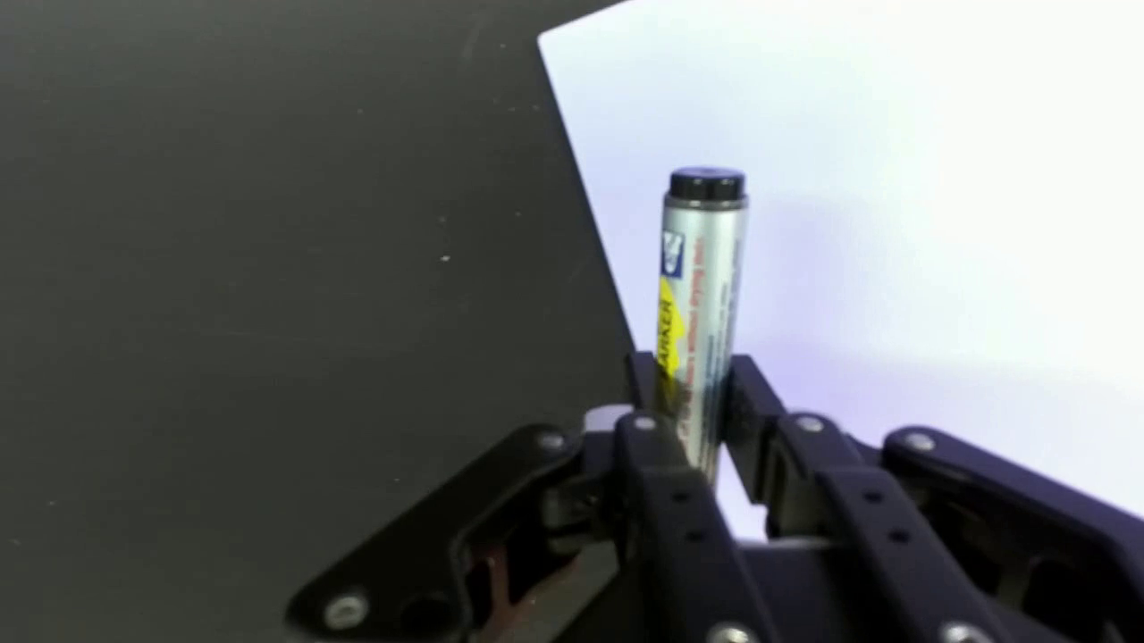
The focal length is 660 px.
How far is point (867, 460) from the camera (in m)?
0.122
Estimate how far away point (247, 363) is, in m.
0.236
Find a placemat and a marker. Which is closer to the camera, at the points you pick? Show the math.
Placemat: at (929, 179), depth: about 20.6 cm
Marker: at (702, 286), depth: about 14.5 cm
Compare the depths: 14.5 < 20.6
Answer: marker
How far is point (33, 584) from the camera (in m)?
0.284
